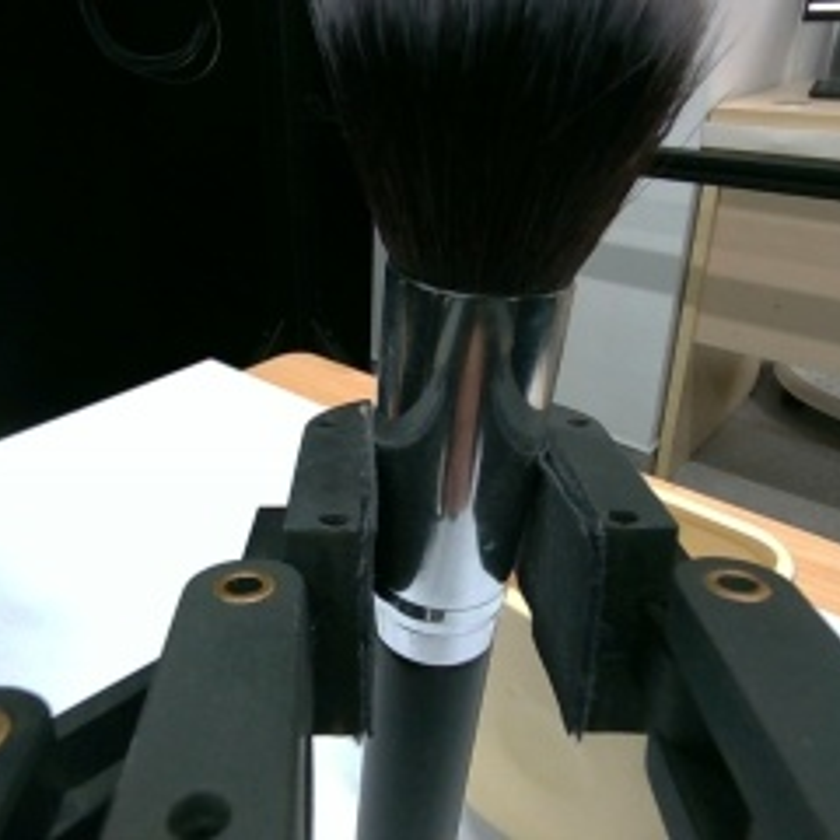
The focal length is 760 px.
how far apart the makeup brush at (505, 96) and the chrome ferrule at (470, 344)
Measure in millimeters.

25 millimeters

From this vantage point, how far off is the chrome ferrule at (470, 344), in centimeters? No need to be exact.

8 centimeters

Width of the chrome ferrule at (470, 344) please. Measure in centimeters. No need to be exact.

2 centimeters

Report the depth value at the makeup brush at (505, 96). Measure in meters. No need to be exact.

0.06 meters

